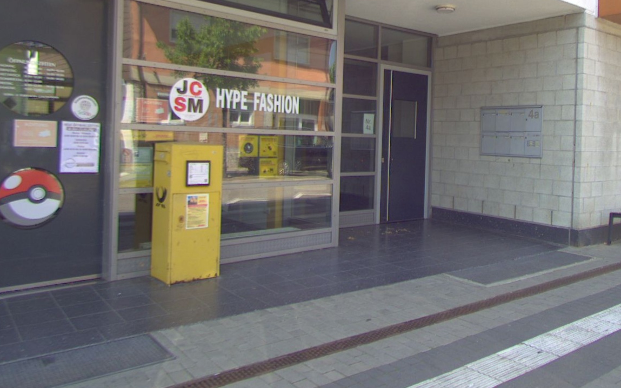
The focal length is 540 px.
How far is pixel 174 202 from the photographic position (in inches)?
193

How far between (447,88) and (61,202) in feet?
19.5

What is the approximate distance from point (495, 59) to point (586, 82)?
59.3 inches

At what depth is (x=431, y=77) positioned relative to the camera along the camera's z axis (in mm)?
8716

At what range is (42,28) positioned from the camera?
15.2 feet

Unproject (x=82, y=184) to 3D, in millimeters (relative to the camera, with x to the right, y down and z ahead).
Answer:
(-1961, -99, 4996)

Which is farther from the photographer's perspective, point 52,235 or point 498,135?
point 498,135

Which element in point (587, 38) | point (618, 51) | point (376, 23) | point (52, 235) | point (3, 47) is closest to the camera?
point (3, 47)

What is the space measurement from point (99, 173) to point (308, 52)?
3217 mm

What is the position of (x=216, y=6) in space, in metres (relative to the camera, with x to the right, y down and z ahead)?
(-0.93, -1.80, 5.38)

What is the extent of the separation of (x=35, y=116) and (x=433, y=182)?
19.8 feet

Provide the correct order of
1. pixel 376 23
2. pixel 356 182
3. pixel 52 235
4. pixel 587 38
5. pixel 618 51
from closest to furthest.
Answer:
pixel 52 235 < pixel 587 38 < pixel 618 51 < pixel 376 23 < pixel 356 182

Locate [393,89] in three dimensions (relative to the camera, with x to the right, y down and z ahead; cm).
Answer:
(131, -158, 830)

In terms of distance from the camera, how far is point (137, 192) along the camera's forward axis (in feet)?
16.9

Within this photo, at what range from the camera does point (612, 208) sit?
7155mm

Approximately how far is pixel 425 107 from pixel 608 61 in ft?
9.54

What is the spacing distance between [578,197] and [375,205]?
2922 mm

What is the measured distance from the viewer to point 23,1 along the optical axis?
4562 mm

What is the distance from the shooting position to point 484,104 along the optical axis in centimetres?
795

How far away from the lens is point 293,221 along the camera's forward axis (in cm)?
738

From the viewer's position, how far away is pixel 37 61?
464cm

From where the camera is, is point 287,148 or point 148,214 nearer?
point 148,214

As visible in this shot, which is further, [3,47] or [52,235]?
[52,235]
